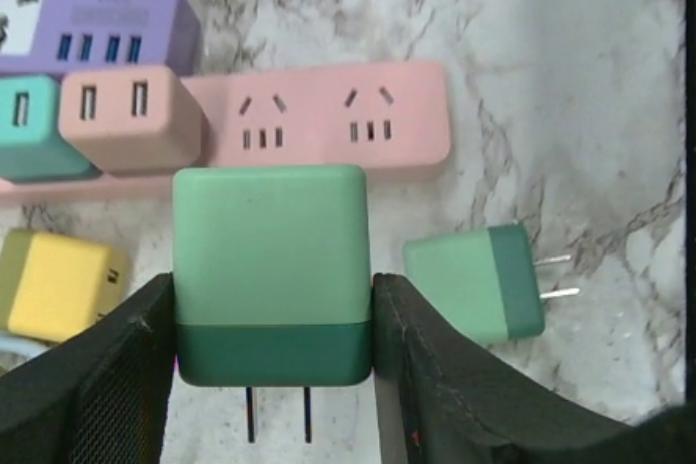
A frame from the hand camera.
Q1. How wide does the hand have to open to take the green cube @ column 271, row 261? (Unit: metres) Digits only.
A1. 0.039

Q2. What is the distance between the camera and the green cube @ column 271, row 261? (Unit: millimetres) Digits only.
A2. 134

